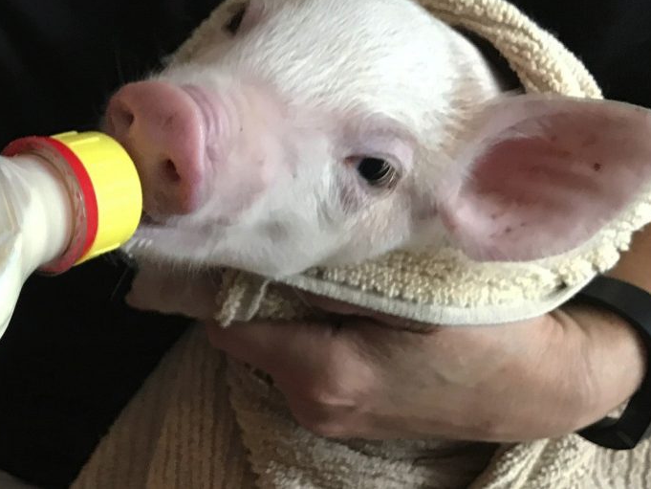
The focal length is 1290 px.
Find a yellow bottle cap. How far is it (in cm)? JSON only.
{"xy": [107, 188], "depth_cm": 36.4}
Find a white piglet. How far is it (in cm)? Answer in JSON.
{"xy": [369, 140], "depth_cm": 45.9}
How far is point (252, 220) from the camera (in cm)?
44.4
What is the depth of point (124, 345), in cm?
58.1
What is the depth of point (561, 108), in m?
0.457
